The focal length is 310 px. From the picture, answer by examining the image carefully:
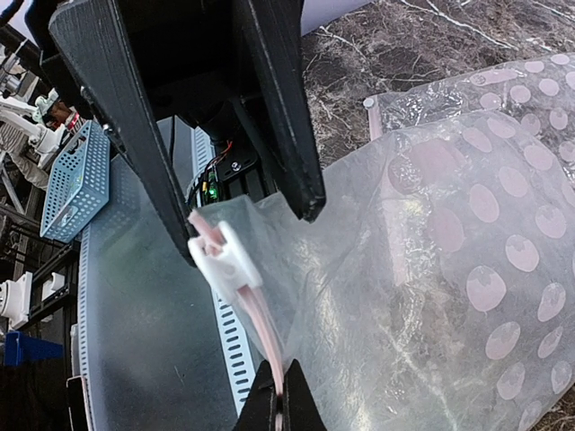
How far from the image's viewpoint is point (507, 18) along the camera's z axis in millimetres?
337

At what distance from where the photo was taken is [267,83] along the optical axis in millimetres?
73

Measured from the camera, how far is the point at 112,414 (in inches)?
15.40

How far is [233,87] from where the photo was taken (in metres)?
0.12

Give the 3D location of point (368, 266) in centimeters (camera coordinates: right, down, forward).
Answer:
(8.7, 4.9, 28.9)

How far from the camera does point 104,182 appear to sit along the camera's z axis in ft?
2.05

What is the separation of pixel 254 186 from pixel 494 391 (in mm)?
380

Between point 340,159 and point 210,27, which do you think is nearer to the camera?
point 210,27

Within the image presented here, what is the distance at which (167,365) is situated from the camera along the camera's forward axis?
38.2 cm

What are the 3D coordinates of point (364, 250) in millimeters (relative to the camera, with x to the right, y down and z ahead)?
(84, 34, 296)

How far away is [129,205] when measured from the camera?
1.873ft

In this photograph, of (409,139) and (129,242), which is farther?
(129,242)

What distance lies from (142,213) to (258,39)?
0.53m

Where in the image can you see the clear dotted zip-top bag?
(404, 296)

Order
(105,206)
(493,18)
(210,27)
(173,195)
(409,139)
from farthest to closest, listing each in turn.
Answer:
1. (105,206)
2. (493,18)
3. (409,139)
4. (210,27)
5. (173,195)

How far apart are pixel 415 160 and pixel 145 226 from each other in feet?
1.46

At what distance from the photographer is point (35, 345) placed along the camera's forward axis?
1.42m

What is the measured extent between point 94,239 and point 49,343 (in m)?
1.66
